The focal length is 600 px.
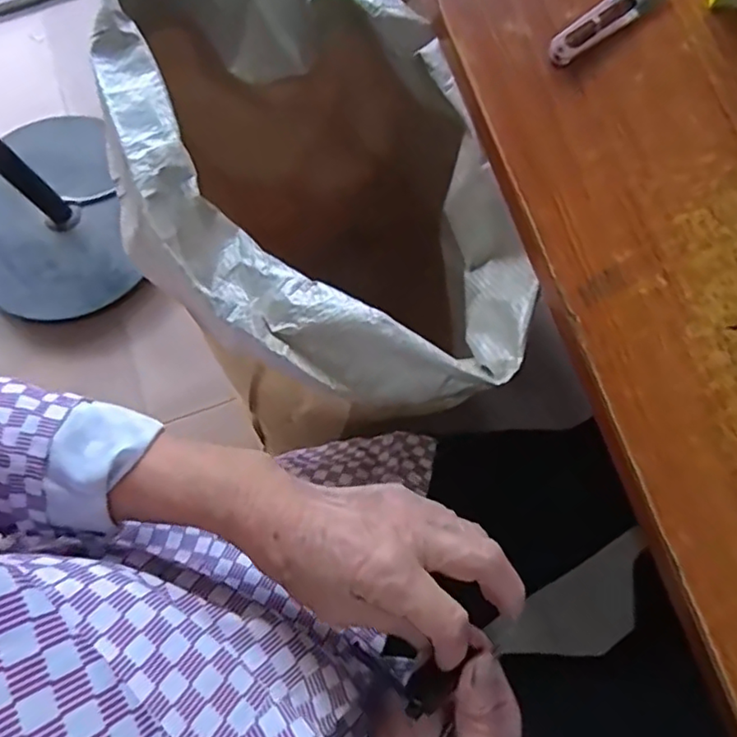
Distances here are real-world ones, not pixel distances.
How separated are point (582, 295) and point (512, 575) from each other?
183 millimetres

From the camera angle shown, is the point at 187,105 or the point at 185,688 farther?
the point at 187,105

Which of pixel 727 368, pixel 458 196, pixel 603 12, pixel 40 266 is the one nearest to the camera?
pixel 727 368

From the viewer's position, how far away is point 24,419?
0.324 metres

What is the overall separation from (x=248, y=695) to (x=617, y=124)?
1.323ft

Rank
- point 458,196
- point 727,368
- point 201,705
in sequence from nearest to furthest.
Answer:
1. point 201,705
2. point 727,368
3. point 458,196

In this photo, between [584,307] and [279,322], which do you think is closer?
[584,307]

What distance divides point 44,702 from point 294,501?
0.472 feet

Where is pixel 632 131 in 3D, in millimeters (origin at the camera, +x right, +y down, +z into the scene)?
(181, -162, 397)

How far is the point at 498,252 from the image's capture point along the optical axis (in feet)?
1.554

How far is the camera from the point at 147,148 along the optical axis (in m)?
0.412

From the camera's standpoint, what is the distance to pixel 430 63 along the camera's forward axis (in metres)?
0.448

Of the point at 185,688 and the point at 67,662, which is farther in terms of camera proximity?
the point at 185,688

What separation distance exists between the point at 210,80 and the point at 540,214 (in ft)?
1.342

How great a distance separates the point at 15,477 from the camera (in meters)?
0.318

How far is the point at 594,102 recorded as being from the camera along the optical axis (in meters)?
0.403

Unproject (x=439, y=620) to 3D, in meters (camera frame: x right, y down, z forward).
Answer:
(0.034, 0.120, 0.288)

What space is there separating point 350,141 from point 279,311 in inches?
16.36

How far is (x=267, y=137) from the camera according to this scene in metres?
0.675

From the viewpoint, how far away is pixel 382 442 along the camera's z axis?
1.689ft

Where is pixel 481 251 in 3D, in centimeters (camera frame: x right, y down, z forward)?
(9.3, -9.6, 48.6)

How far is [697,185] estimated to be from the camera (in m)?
0.386

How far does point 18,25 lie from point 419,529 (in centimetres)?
127.4
